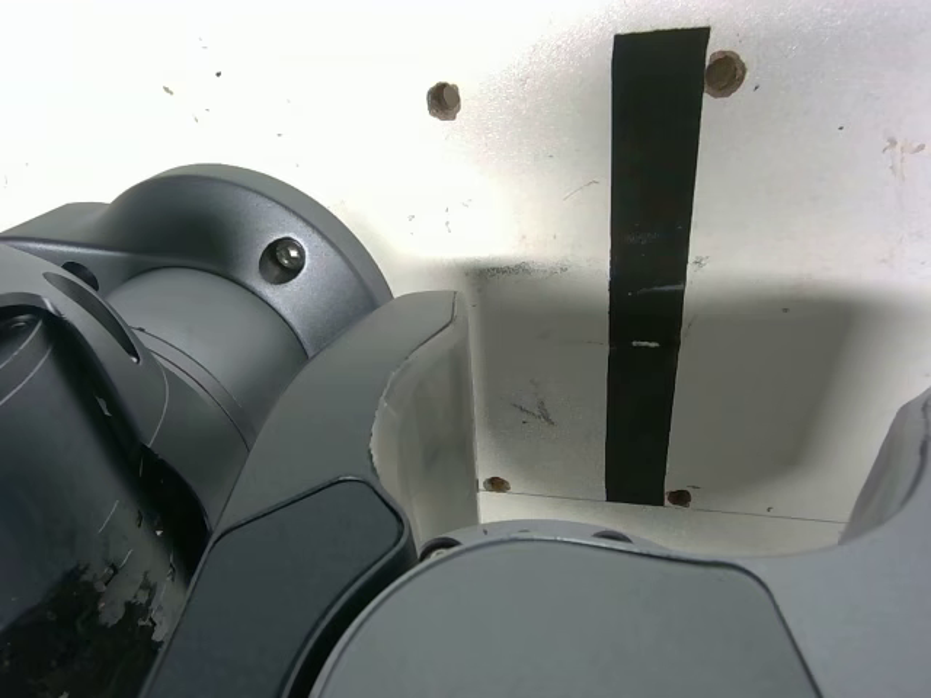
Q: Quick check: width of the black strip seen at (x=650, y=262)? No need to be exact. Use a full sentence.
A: For the black strip seen at (x=650, y=262), the width is 2 cm.
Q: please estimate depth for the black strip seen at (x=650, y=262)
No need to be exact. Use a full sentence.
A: The black strip seen at (x=650, y=262) is at a depth of 15 cm.
